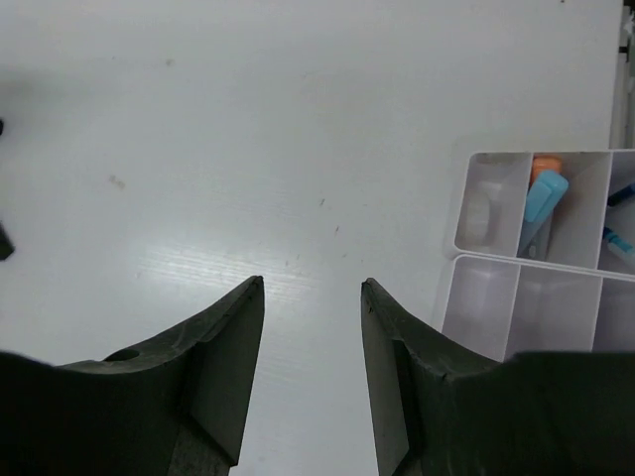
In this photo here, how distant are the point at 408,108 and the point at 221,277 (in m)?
0.285

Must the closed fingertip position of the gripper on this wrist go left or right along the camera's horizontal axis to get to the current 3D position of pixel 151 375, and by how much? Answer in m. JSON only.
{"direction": "left", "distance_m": 0.021}

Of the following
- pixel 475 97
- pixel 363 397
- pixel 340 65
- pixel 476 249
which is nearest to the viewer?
pixel 476 249

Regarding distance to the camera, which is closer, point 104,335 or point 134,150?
point 104,335

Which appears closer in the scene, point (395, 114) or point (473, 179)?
point (473, 179)

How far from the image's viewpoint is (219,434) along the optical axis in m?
0.091

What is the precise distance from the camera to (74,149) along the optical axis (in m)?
0.497

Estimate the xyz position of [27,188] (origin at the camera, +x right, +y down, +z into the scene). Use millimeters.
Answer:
(-386, -60, 498)

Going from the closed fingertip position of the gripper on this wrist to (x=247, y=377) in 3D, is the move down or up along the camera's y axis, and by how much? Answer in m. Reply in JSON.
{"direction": "down", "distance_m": 0.025}

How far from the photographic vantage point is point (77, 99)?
509 mm

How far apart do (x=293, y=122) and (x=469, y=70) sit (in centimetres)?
20.9

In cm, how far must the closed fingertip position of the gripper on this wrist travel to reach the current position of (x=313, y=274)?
27.8

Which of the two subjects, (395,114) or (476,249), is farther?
(395,114)

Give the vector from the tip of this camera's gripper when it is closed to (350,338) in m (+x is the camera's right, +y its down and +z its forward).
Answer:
(0.032, 0.090, 0.260)

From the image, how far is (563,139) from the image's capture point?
1.346 feet

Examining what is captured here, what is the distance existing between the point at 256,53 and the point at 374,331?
1.516ft

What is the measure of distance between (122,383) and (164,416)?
0.051ft

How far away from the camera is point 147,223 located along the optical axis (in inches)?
18.30

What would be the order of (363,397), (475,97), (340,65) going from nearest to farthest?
1. (363,397)
2. (475,97)
3. (340,65)

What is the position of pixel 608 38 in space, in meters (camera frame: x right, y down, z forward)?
(0.308, -0.215, 0.420)

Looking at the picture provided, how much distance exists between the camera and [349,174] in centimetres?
43.8

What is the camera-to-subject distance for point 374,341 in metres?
0.105

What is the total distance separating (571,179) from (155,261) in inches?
17.34

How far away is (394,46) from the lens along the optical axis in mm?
456

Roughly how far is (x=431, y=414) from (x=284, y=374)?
1.269 feet

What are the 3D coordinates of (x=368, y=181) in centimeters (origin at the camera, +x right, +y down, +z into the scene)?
(4.7, -5.9, 43.4)

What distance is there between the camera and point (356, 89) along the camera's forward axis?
0.454 meters
